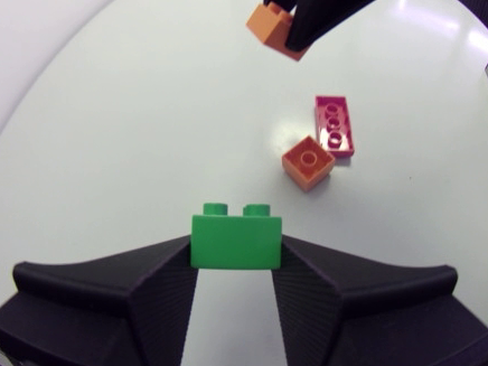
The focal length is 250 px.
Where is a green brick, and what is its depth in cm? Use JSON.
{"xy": [236, 237], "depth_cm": 9.8}
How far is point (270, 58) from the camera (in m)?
0.285
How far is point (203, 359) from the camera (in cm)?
15.9
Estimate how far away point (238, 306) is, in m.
0.175
